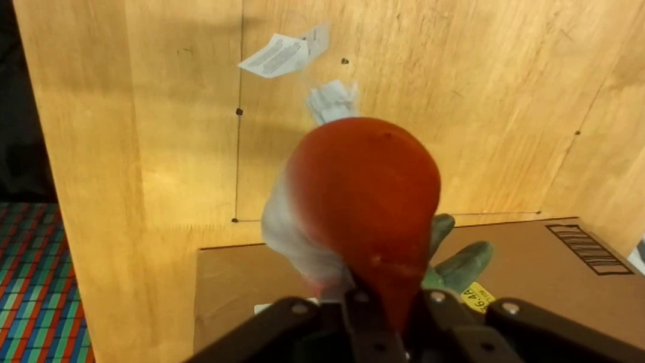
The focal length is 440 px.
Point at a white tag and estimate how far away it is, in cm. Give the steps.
Pixel: (281, 59)
Edge pixels: (259, 75), (301, 40)
Apparent span = sqrt((301 - 259)^2 + (75 - 40)^2) = 55 px
Physical span: about 3.9 cm
Distance from the camera = focal length * physical span / apparent span = 440 * 3.9 / 55 = 31.2 cm
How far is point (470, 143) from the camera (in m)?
0.391
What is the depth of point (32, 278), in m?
0.927
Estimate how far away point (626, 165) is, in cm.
43.4
